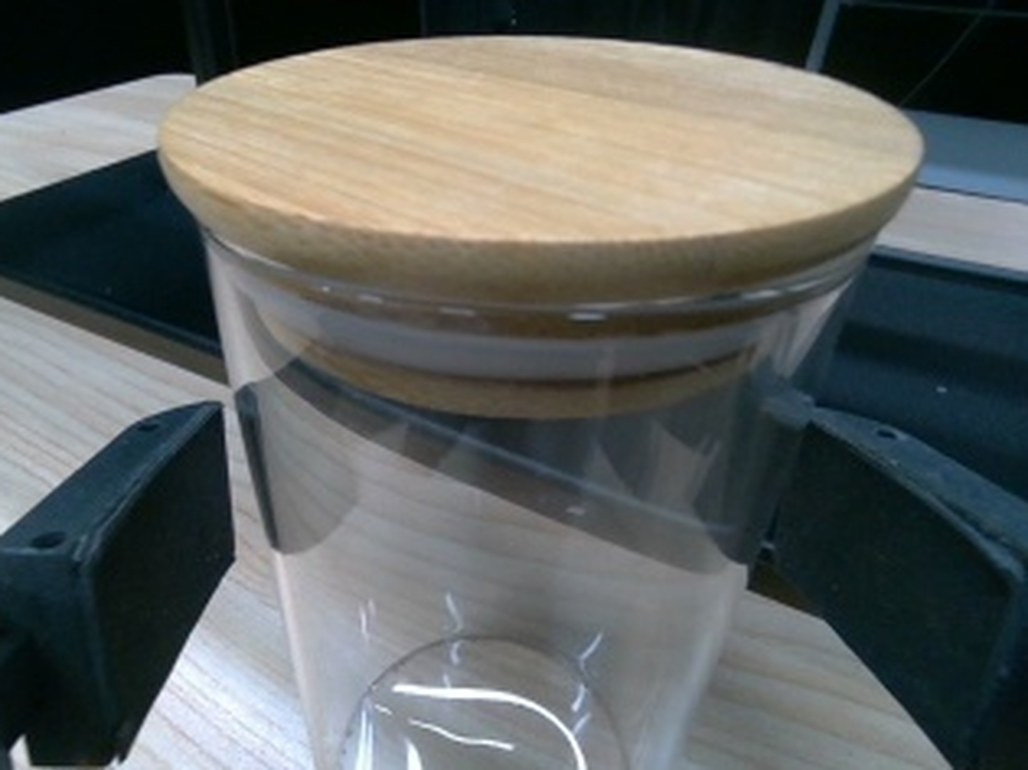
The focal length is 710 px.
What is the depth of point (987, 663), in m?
0.063
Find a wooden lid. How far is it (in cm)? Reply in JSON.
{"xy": [471, 171], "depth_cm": 5.2}
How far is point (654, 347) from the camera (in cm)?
4.9
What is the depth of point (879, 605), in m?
0.076
